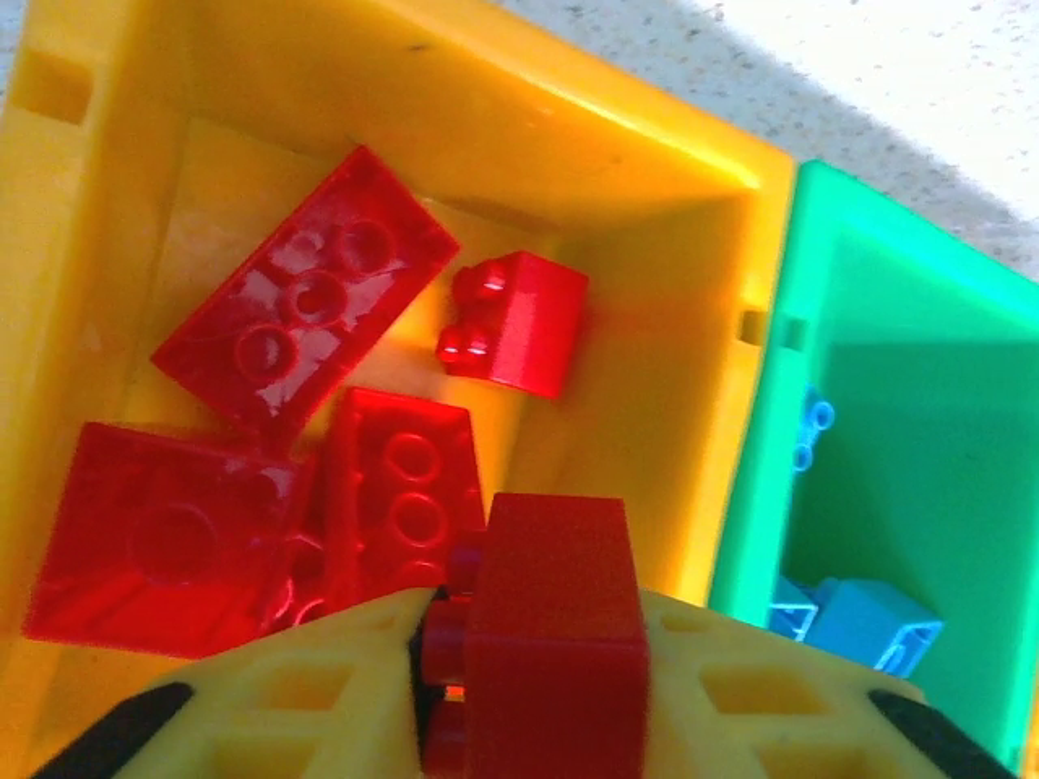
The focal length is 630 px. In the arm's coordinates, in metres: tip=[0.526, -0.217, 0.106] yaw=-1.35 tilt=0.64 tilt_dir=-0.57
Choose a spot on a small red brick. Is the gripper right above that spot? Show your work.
Small red brick: pixel (552, 625)
Spot straight below the gripper: (428, 542)
Gap right in the image: about -0.010 m, after correcting for the viewing angle (in raw pixels, the point is right of the landing spot)
Gap up in the image: about 0.010 m, after correcting for the viewing angle (in raw pixels, the point is below the landing spot)
Image right, in the arm's axes = (cos(yaw), sin(yaw)) = (cos(-1.35), sin(-1.35)) = (0.219, -0.976)
Image up, in the arm's axes = (-sin(yaw), cos(yaw)) = (0.976, 0.219)
Move = gap right * image right + gap up * image up = -0.010 * (0.219, -0.976) + 0.010 * (0.976, 0.219) = (0.008, 0.012) m
New position = tip + move = (0.526, -0.217) + (0.008, 0.012) = (0.534, -0.205) m
Length of the move = sqrt(0.008^2 + 0.012^2) = 0.014 m
Lined up (within 0.02 m)? 0.014 < 0.02, so yes
